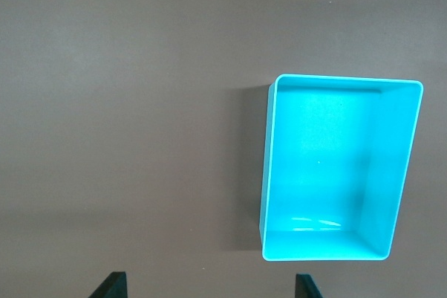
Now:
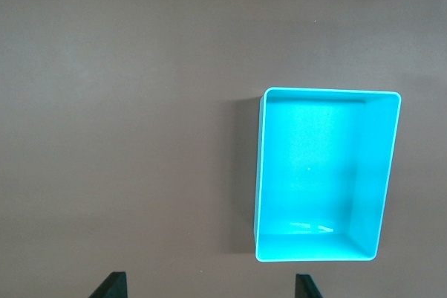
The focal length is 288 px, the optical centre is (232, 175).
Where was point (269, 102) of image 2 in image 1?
[279, 90]
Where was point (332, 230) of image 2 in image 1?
[340, 226]
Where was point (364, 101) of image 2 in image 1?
[380, 91]
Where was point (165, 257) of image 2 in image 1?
[166, 254]
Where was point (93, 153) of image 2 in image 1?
[90, 143]
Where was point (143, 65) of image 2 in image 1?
[143, 48]
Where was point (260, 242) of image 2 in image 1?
[267, 240]
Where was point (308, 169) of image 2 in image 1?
[318, 162]
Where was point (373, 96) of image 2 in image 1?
[391, 85]
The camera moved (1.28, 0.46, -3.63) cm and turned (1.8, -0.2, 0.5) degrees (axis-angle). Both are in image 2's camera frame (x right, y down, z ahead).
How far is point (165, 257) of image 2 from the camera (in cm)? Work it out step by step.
Match in image 1: (166, 254)
Lens distortion: small
Corrected for the turn = (166, 254) rotated by (-1.8, 0.2, -0.5) degrees = (167, 264)
Disparity in y = 264 - 257 = 7 px, too small to triangulate
Depth: about 64.2 cm
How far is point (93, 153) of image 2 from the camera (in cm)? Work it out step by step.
Match in image 1: (90, 143)
Lens distortion: small
Corrected for the turn = (90, 143) rotated by (-1.8, 0.2, -0.5) degrees = (91, 153)
Disparity in x = 91 - 93 = -2 px, too small to triangulate
Depth: about 58.1 cm
